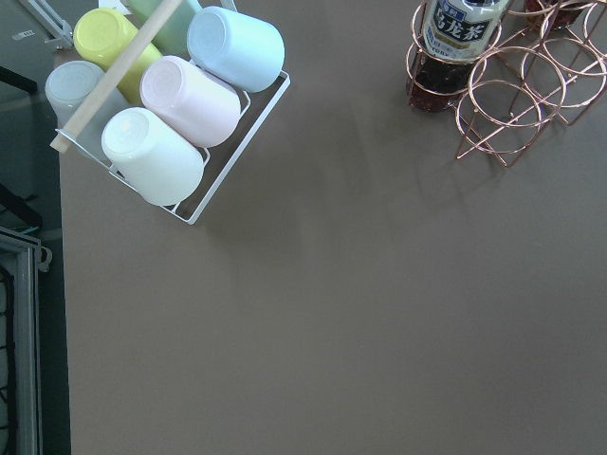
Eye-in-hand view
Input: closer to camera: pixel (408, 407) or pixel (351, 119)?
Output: Pixel (408, 407).
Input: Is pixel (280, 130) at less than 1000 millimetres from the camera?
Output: Yes.
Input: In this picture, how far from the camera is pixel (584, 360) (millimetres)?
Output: 453 millimetres.
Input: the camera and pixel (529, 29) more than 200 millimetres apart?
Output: Yes.
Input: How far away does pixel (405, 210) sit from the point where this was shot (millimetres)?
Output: 515 millimetres.
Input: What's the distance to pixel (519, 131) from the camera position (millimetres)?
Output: 522 millimetres.
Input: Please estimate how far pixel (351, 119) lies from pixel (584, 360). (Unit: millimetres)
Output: 370 millimetres.
